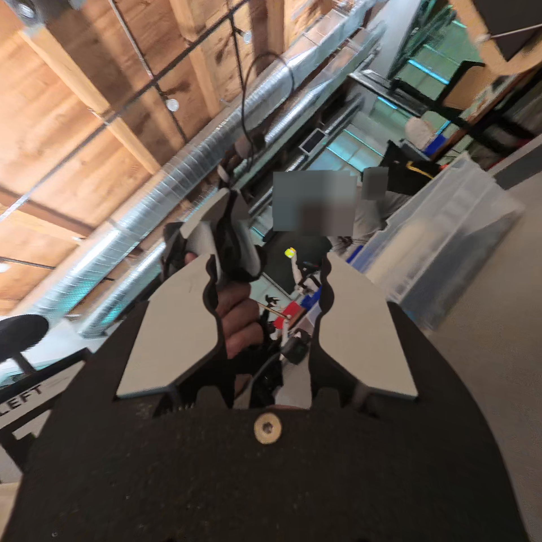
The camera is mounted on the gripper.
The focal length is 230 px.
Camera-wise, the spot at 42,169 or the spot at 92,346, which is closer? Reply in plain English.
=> The nearer one is the spot at 42,169.
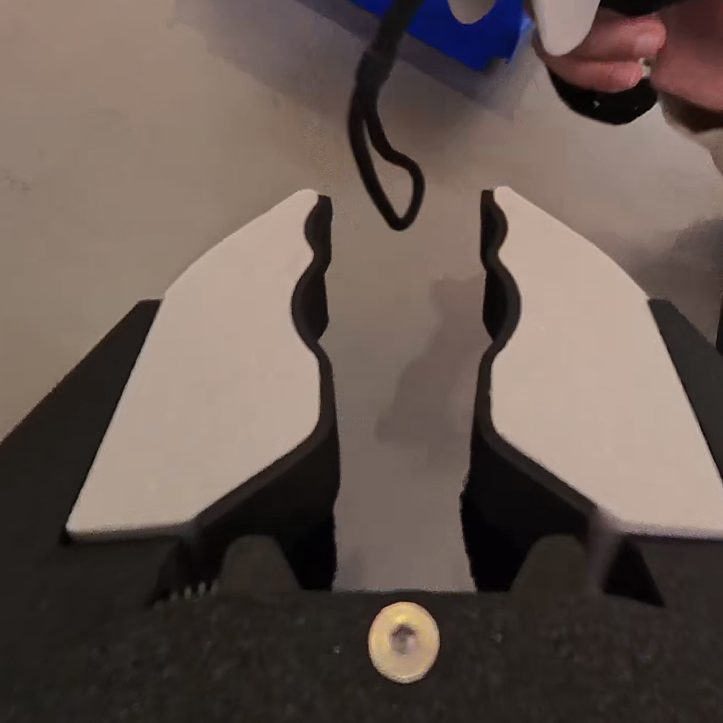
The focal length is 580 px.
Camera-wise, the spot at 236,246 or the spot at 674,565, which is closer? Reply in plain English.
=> The nearer one is the spot at 674,565.
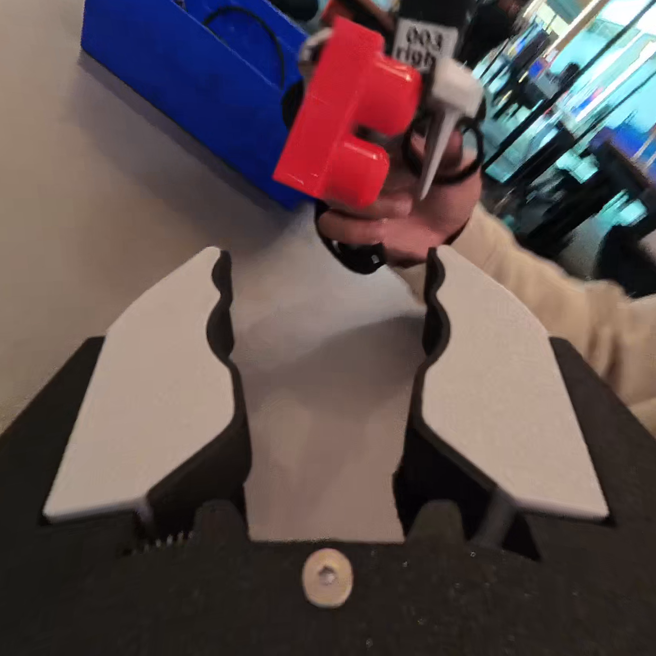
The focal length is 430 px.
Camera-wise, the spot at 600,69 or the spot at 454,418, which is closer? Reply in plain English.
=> The nearer one is the spot at 454,418.
